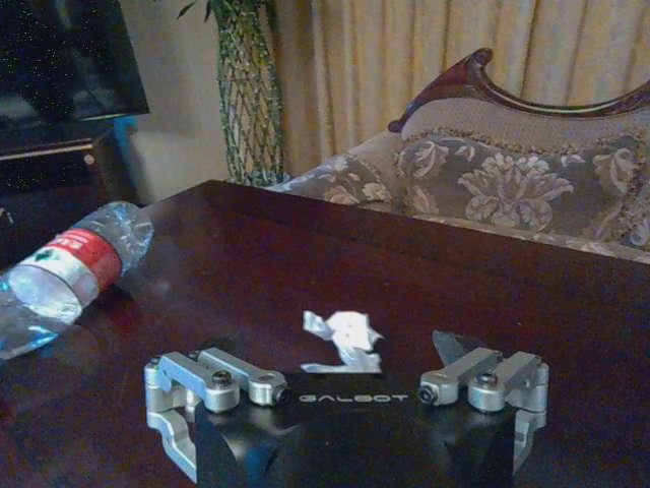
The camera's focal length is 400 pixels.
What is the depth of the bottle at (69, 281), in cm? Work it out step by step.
Actual size ≈ 6.2 cm
Edge pixels: (44, 246), (86, 306)
Apparent size = √((86 − 44)² + (306 − 246)²) = 73 px
Depth = focal length × actual size ÷ apparent size = 400 × 6.2 ÷ 73 = 34.0 cm
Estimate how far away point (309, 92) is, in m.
2.395
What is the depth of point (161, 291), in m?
0.373
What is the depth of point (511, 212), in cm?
121.6
